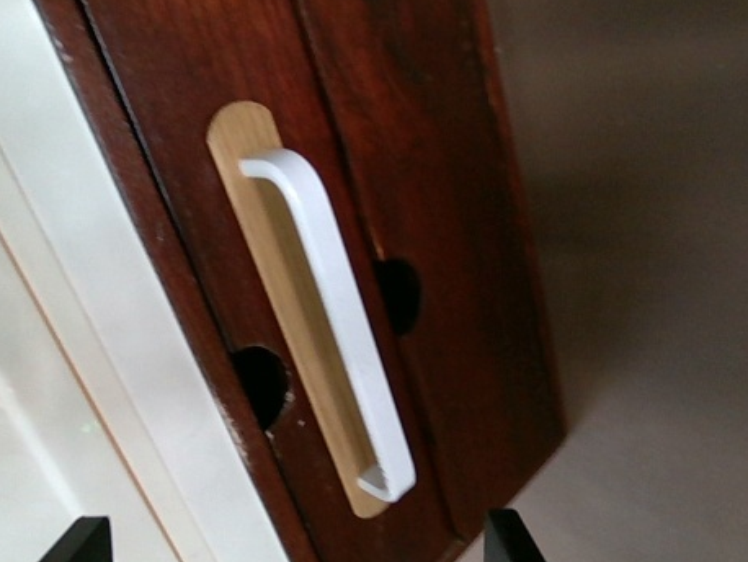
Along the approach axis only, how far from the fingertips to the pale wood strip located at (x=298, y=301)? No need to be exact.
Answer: 0.11 m forward.
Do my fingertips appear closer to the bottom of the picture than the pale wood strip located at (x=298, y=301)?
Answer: Yes.
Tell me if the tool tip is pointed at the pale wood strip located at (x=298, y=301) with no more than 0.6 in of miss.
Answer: No.
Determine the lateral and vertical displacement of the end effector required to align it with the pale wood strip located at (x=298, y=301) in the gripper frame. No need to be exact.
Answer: 0.01 m left, 0.03 m up.
